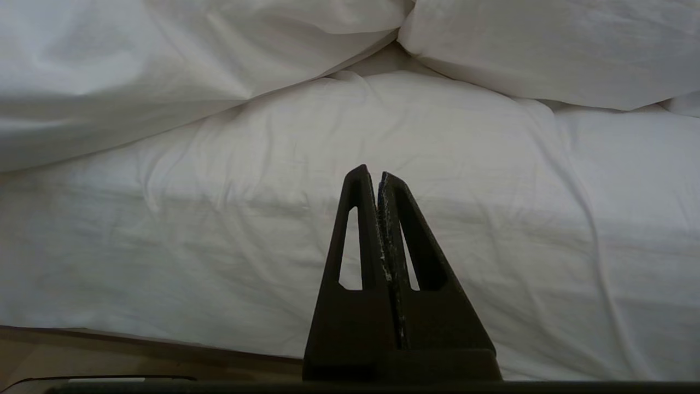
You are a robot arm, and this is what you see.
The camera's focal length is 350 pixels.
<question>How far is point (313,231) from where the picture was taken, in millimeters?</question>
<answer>291</answer>
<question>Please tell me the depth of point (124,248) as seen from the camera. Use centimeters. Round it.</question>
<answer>34</answer>
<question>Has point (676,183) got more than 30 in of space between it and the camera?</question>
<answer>No</answer>
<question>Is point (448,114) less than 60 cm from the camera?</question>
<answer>Yes</answer>
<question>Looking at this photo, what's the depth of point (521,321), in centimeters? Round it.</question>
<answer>30</answer>
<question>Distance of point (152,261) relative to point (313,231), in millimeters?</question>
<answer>173</answer>
